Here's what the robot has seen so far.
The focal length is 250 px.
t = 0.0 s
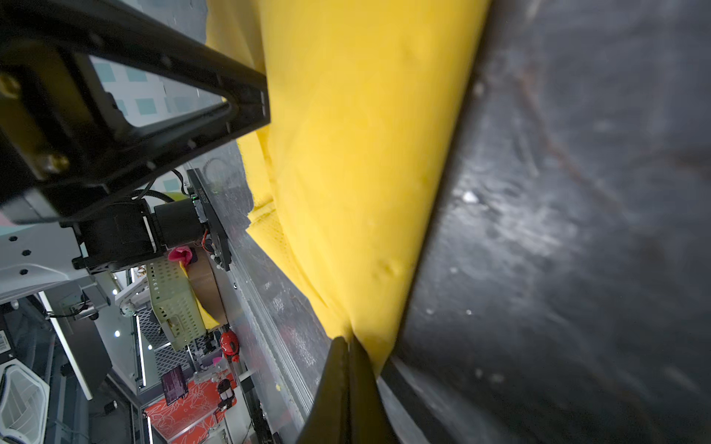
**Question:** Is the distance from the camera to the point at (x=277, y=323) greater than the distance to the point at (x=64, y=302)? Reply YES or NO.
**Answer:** NO

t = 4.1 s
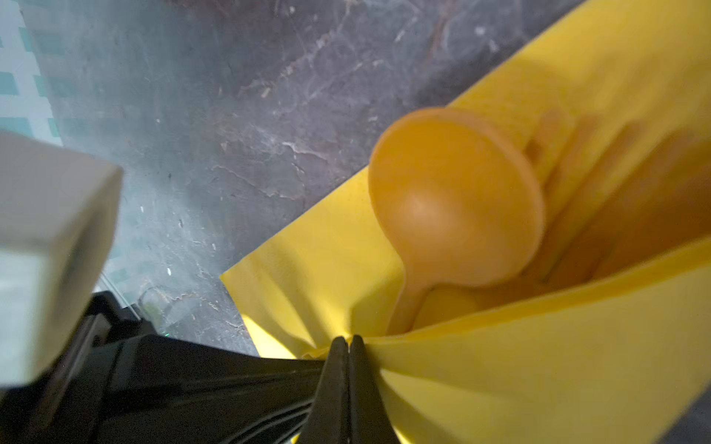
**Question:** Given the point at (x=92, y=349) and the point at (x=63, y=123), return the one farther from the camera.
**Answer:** The point at (x=63, y=123), it's more distant.

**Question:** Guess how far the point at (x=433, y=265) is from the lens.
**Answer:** Somewhere near 2.7 inches.

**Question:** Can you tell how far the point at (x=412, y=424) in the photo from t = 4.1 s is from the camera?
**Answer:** Somewhere near 3.1 inches.

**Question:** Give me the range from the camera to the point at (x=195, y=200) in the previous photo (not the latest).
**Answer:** The depth is 14.8 inches.

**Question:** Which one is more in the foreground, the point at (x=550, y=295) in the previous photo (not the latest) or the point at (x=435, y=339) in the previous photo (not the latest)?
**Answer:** Pretty sure it's the point at (x=550, y=295) in the previous photo (not the latest).

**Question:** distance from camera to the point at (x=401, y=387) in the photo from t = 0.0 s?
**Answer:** Around 3.3 inches.

